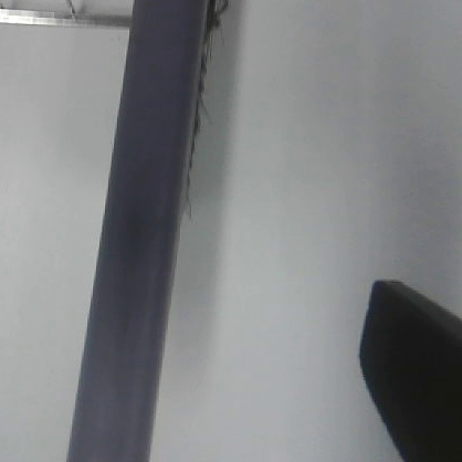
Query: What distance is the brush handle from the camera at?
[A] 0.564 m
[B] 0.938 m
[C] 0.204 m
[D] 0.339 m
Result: [C] 0.204 m
